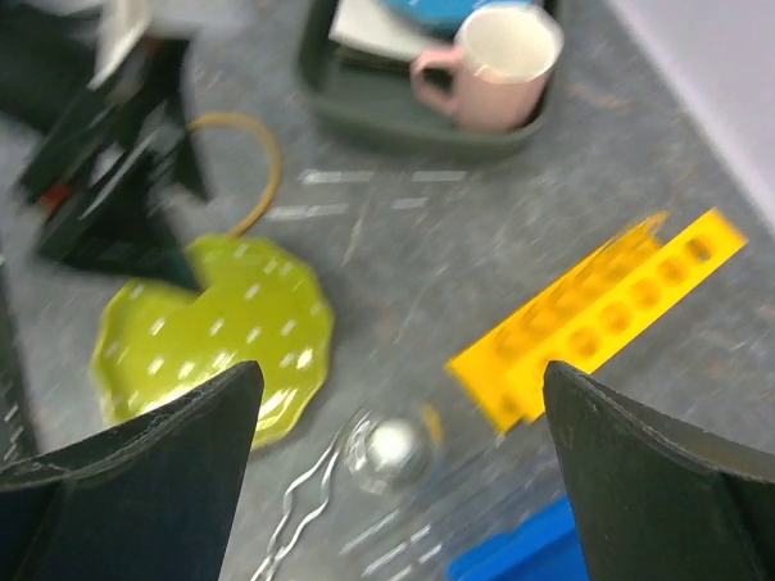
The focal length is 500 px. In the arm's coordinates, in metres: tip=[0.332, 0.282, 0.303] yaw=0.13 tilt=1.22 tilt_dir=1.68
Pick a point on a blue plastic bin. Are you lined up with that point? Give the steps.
Blue plastic bin: at (529, 571)
Spot straight below the gripper: (386, 440)
Gap right in the image ≈ 0.115 m
Gap up in the image ≈ -0.092 m
Image right, in the arm's axes = (cos(yaw), sin(yaw)) = (cos(0.13), sin(0.13)) = (0.992, 0.130)
Image up, in the arm's axes = (-sin(yaw), cos(yaw)) = (-0.130, 0.992)
Move = gap right × image right + gap up × image up = 0.115 × (0.992, 0.130) + (-0.092) × (-0.130, 0.992) = (0.126, -0.076) m
New position = tip + move = (0.332, 0.282) + (0.126, -0.076) = (0.458, 0.206) m
Distance to move = √(0.126² + (-0.076)²) = 0.147 m
Lined up (within 0.02 m)? 0.147 ≥ 0.02, so no
